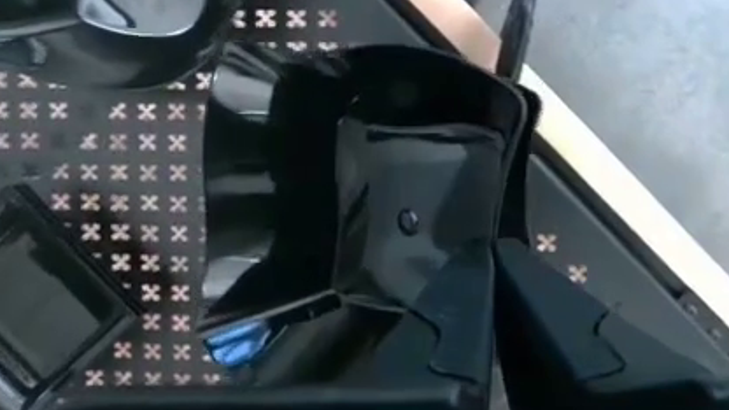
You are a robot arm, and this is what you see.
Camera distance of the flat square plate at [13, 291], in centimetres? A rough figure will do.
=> 23 cm.
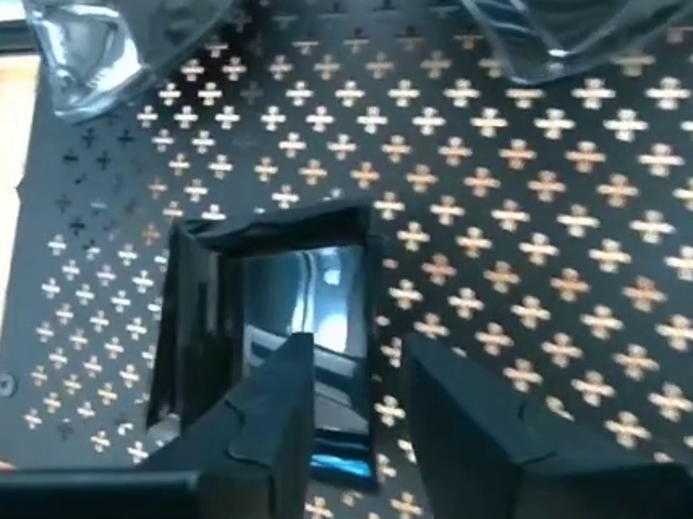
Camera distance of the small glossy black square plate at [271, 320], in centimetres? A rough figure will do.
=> 14 cm.
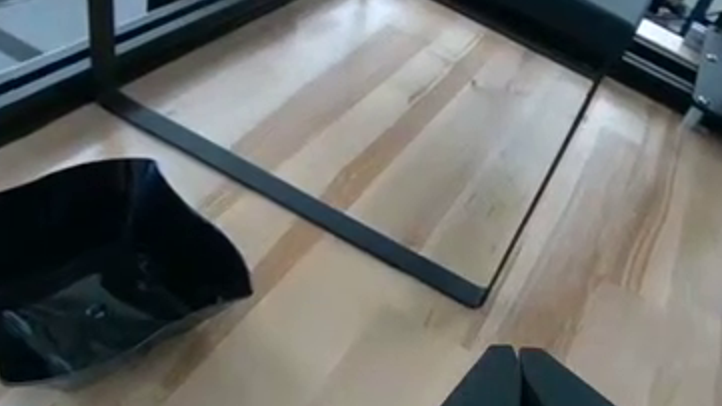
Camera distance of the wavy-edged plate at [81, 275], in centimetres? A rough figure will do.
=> 28 cm.
